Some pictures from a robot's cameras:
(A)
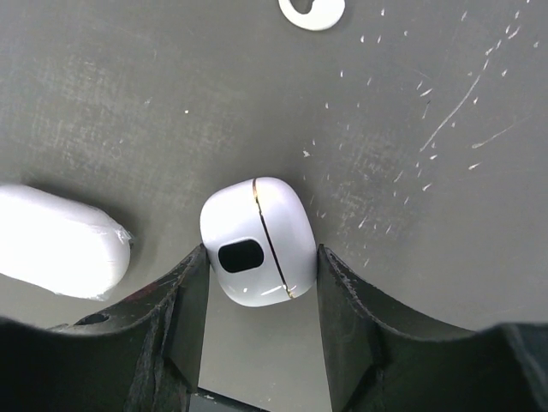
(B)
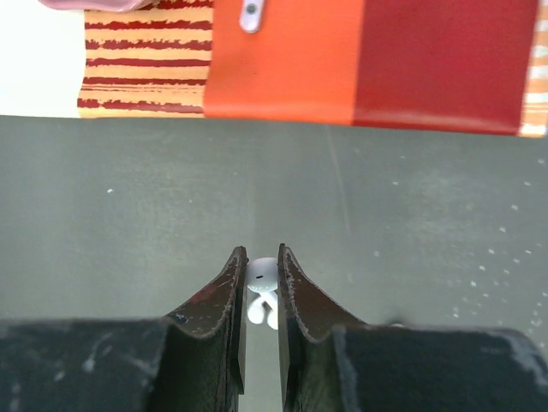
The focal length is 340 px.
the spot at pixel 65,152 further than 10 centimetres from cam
Yes
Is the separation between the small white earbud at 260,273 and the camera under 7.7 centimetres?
No
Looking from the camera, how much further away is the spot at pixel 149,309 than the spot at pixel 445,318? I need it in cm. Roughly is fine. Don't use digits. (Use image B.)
Four centimetres
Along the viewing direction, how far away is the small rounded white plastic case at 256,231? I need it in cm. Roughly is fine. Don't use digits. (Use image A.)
Thirteen centimetres
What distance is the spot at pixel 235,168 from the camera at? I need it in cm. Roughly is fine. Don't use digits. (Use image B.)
Twenty-three centimetres
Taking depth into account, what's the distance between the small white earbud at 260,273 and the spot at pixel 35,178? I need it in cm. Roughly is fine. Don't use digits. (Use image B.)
Twenty-one centimetres
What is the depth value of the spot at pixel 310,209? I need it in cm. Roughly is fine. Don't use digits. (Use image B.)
Twenty-three centimetres
